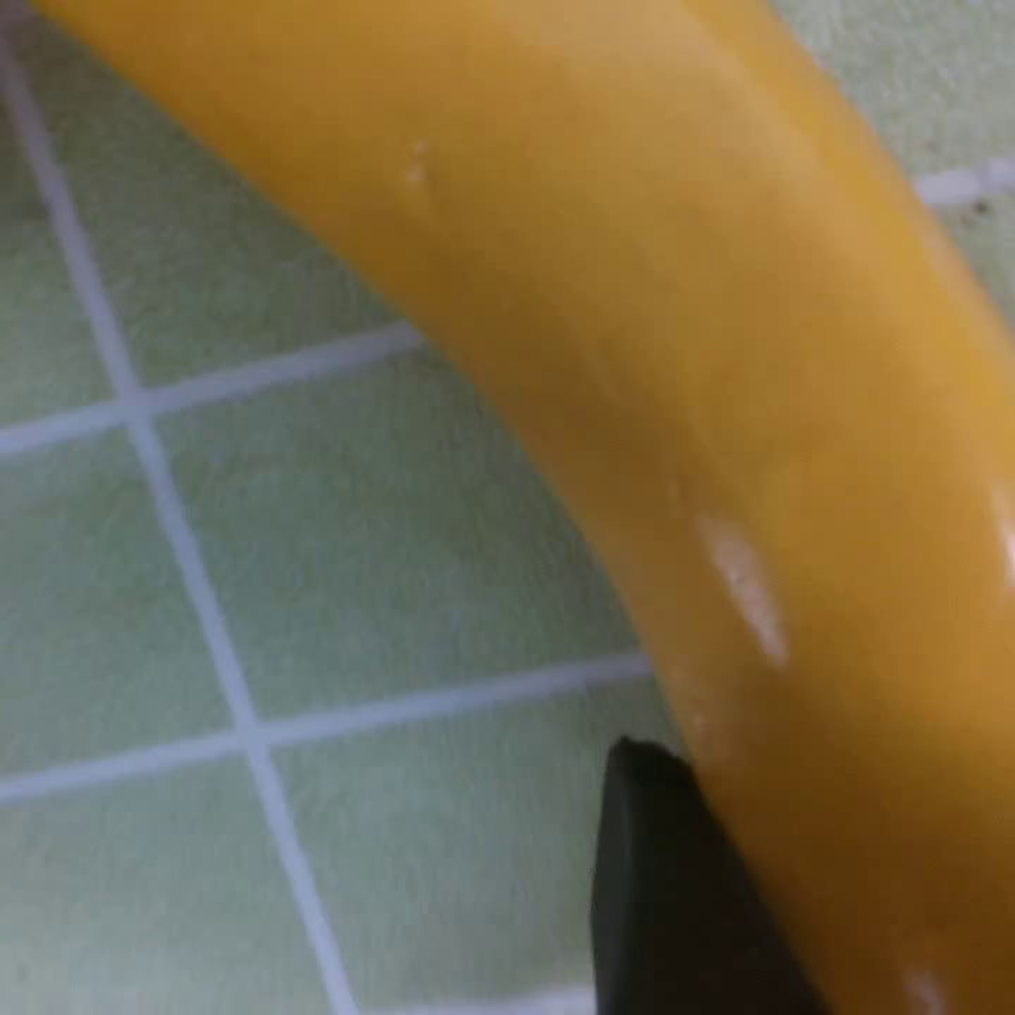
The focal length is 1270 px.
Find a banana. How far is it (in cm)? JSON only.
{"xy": [728, 423], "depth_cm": 8.3}
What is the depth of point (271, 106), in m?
0.085
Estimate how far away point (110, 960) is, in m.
0.148
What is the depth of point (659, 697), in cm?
13.0
